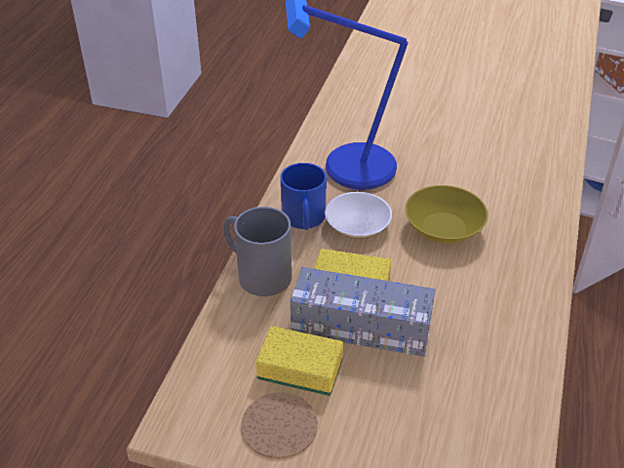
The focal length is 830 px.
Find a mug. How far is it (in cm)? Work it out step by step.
Location: (303, 203)
Endpoints: (281, 196), (326, 196)
Apparent span = 326 - 281 = 45 px
True span ≈ 7.2 cm
Distance from the camera = focal length * true span / apparent span = 830 * 7.2 / 45 = 132.8 cm
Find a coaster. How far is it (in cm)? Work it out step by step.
Location: (279, 425)
Endpoints: (241, 425), (317, 425)
Apparent span = 317 - 241 = 76 px
True span ≈ 9.9 cm
Distance from the camera = focal length * true span / apparent span = 830 * 9.9 / 76 = 108.1 cm
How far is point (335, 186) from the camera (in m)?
1.451
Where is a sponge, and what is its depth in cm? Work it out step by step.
Location: (299, 360)
Endpoints: (260, 351), (339, 369)
Apparent span = sqrt((339 - 260)^2 + (369 - 351)^2) = 81 px
True span ≈ 11.0 cm
Distance from the camera = focal length * true span / apparent span = 830 * 11.0 / 81 = 112.7 cm
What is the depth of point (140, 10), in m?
2.909
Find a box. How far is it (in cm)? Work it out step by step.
Location: (363, 310)
Endpoints: (290, 299), (430, 322)
Apparent span = sqrt((430 - 290)^2 + (322 - 299)^2) = 142 px
True span ≈ 19.4 cm
Distance from the camera = focal length * true span / apparent span = 830 * 19.4 / 142 = 113.4 cm
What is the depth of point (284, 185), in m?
1.328
